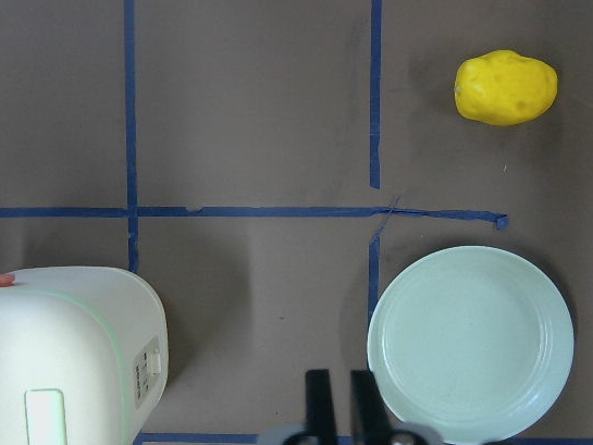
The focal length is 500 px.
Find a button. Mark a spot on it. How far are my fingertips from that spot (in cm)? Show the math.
Where the fingertips would meet: at (339, 405), depth ≈ 16.0 cm
Button: at (44, 404), depth ≈ 33.6 cm
Ahead = object depth − fingertip depth = 33.6 − 16.0 = 17.6 cm
Right of the fingertips ≈ -18.7 cm
Down from the fingertips ≈ 6.6 cm
Straight-line distance = √(ahead² + right² + down²) = √(17.6² + (-18.7)² + 6.6²) = 26.5 cm
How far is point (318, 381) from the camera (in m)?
0.149
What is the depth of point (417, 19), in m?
0.488
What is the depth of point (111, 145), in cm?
50.4
